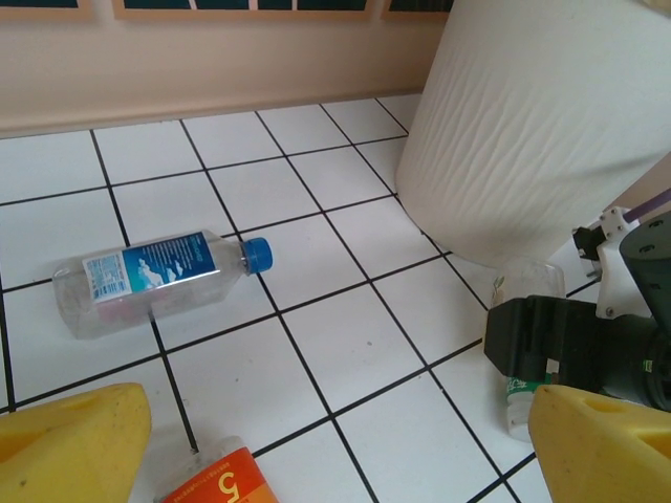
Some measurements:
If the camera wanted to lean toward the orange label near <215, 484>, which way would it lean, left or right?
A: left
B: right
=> A: left
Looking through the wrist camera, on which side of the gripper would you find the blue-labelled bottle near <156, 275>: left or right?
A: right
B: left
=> B: left
